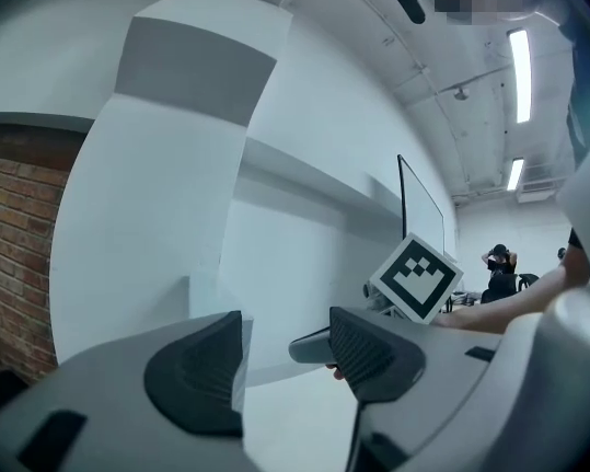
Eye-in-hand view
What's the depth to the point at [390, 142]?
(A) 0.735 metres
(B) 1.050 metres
B
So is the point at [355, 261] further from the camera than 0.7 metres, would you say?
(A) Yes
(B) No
A
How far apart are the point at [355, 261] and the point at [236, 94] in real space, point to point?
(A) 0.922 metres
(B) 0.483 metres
A
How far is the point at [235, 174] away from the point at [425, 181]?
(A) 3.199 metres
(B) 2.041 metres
B
